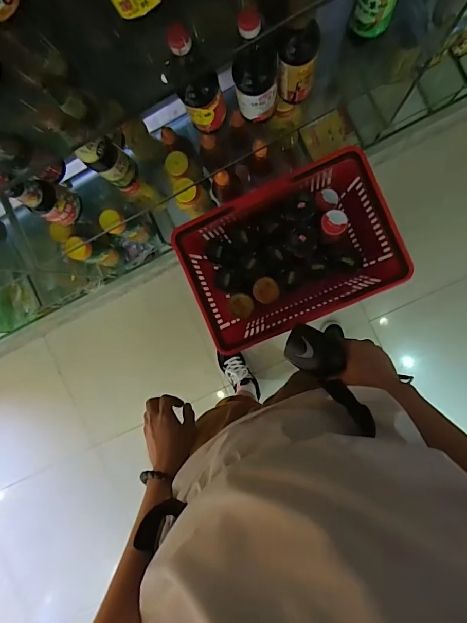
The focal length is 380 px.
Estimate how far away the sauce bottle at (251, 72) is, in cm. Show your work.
Opposite edges: (252, 9), (255, 122)
Real span: about 18.0 cm
Apparent span = sqrt((255 - 252)^2 + (122 - 9)^2) = 113 px
Distance from the camera = focal length * real span / apparent span = 380 * 18.0 / 113 = 60.5 cm
